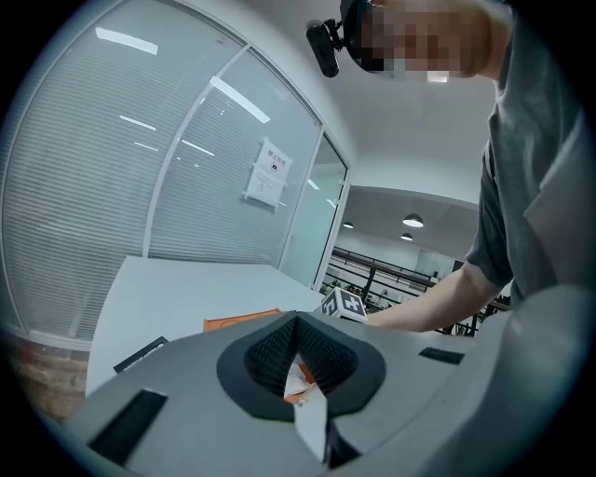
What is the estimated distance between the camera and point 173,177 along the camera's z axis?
58.0cm

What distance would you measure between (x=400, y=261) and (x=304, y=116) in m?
6.172

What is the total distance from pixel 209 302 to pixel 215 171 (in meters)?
0.746

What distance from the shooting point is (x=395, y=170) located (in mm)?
1774

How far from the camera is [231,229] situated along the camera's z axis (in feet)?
3.080

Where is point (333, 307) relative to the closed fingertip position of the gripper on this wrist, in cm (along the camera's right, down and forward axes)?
(5.7, 7.5, 13.2)

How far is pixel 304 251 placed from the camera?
5.776ft

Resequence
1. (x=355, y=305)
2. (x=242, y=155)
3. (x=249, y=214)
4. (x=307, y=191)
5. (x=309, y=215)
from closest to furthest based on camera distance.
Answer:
(x=355, y=305) → (x=242, y=155) → (x=249, y=214) → (x=307, y=191) → (x=309, y=215)

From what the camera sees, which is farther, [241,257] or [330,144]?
[330,144]

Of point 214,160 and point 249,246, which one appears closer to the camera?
point 214,160

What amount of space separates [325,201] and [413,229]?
4.883 metres

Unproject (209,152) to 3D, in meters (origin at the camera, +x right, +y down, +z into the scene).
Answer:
(-0.542, -0.525, 0.684)

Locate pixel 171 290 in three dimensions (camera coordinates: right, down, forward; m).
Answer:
(-0.504, 0.204, 0.426)

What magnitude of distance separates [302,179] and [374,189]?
1367mm

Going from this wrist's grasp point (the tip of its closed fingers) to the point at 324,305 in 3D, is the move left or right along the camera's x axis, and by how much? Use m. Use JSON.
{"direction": "right", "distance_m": 0.047}

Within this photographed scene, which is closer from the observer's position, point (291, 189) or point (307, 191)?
point (291, 189)

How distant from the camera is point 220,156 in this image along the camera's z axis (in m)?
0.743

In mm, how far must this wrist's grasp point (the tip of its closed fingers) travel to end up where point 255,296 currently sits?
619

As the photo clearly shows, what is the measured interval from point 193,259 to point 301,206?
1.063 meters

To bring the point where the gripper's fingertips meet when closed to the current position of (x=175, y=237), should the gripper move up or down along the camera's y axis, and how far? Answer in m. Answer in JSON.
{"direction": "up", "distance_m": 0.064}

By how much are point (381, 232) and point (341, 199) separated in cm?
398.6

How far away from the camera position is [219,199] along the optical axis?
32.37 inches

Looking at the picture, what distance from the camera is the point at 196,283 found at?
549 mm

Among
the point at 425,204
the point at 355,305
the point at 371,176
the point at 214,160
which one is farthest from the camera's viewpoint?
the point at 425,204

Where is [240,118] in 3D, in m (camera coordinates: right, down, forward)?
(-0.396, -0.821, 0.743)

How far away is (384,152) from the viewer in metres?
1.906

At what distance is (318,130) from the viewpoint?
1.331m
